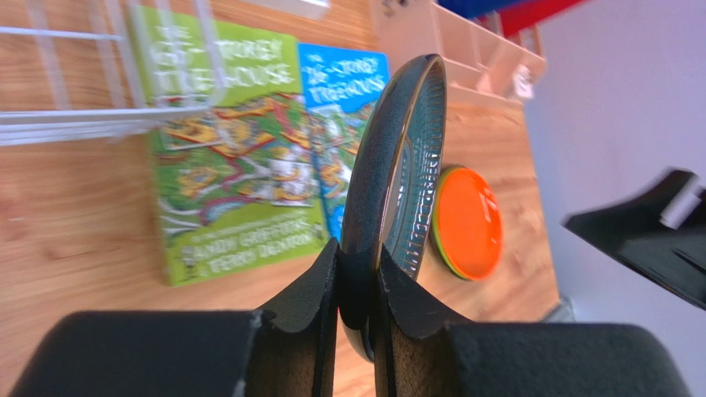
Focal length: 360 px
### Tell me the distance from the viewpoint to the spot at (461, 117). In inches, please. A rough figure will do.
22 inches

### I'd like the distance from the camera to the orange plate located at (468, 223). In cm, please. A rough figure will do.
49 centimeters

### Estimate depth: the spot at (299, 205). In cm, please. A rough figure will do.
31 centimeters

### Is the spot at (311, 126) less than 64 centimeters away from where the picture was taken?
yep

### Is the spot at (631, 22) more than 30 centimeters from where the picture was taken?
yep

